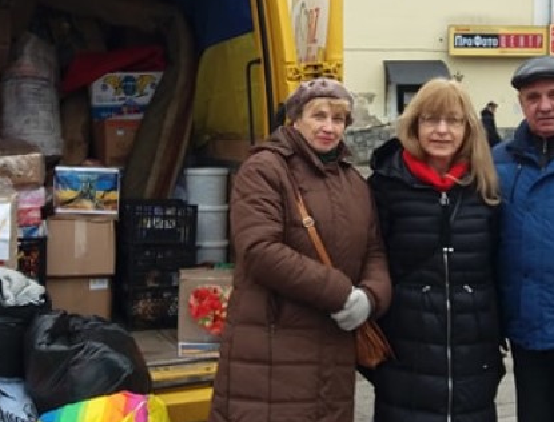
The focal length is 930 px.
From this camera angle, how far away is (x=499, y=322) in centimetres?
308

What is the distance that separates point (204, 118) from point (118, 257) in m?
1.09

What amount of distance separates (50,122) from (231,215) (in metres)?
2.76

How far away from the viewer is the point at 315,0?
4128 millimetres

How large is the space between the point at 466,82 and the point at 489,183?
23.0 metres

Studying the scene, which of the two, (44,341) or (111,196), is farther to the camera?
(111,196)

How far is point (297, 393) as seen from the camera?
284 centimetres

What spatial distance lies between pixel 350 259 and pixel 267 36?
1469 millimetres

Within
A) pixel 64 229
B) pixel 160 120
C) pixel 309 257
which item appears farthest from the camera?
pixel 160 120

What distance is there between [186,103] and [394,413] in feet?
9.42

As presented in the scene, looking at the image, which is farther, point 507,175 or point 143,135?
point 143,135

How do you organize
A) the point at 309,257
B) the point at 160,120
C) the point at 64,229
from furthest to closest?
1. the point at 160,120
2. the point at 64,229
3. the point at 309,257

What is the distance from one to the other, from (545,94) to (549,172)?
0.84 feet

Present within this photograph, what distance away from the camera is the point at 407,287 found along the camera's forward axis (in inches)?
116

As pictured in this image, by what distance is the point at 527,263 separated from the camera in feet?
9.73

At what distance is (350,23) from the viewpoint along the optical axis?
80.5 ft

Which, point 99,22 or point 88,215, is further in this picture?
point 99,22

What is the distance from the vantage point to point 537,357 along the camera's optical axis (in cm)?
310

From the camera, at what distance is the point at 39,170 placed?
15.2 feet

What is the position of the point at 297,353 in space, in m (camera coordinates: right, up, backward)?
(0.06, -0.43, -2.85)

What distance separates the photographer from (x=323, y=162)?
2.96m

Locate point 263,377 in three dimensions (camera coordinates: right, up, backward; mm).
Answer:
(-41, -507, -2840)

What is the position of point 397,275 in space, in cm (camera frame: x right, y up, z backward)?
(38, -21, -297)
